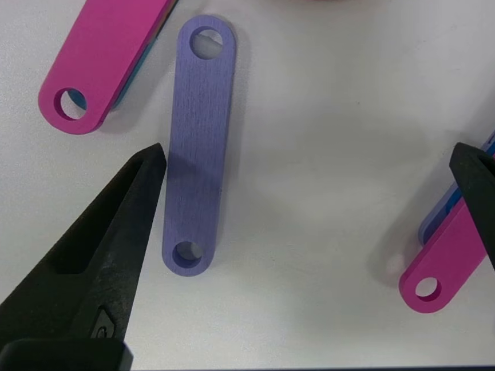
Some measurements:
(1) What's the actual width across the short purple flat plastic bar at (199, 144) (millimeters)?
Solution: 19 millimeters
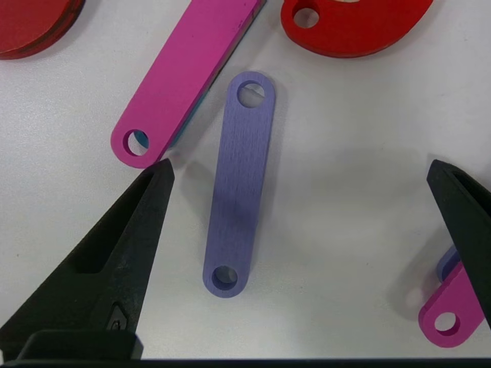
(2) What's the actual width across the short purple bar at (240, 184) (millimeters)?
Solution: 19 millimeters
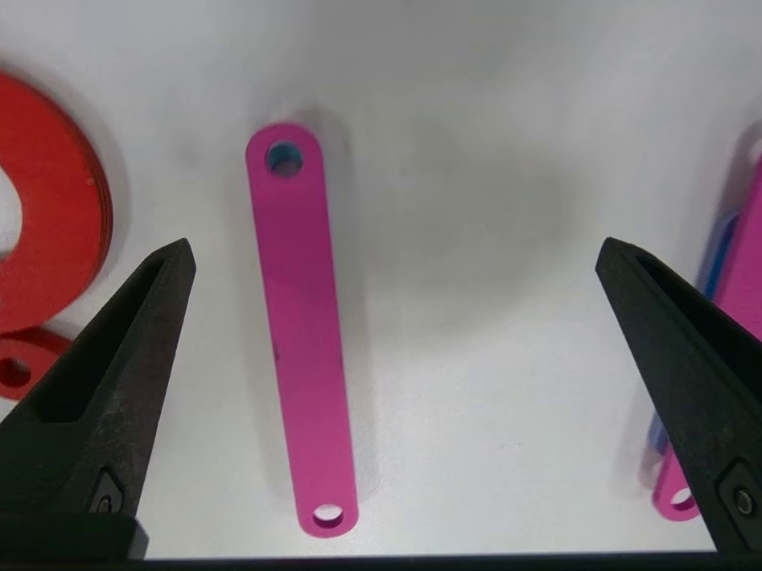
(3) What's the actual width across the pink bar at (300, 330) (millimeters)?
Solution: 20 millimeters
